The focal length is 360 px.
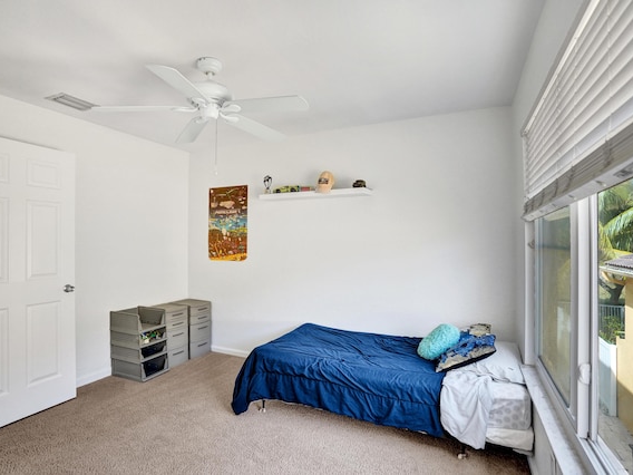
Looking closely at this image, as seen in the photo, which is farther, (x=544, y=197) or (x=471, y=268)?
(x=471, y=268)

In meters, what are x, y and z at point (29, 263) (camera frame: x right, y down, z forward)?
(-2.27, 0.21, 2.83)

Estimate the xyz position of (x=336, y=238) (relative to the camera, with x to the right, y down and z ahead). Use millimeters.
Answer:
(203, 7, 3723)

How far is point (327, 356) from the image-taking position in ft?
9.20

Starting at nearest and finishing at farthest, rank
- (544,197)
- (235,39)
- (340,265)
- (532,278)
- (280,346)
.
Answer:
(544,197) → (235,39) → (532,278) → (280,346) → (340,265)

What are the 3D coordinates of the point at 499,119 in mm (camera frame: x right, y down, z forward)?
(1577, -1011, 3087)

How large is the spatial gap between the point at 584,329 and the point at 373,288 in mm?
2127

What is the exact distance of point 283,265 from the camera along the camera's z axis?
13.1 ft

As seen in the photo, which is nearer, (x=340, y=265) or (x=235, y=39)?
(x=235, y=39)

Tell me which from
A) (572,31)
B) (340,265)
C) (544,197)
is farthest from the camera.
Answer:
(340,265)

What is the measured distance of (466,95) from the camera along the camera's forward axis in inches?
112

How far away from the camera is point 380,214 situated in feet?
11.6

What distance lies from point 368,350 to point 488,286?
119 centimetres

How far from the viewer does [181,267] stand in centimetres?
445

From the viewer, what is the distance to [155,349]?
3.64 m

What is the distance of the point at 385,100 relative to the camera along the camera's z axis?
2967 mm

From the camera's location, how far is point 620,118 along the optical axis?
96cm

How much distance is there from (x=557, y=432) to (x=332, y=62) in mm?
2366

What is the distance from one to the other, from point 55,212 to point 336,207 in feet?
8.20

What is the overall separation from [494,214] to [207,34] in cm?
259

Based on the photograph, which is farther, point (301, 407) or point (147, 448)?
point (301, 407)

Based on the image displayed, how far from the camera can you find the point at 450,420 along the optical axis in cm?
224

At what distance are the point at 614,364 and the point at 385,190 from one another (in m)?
2.44
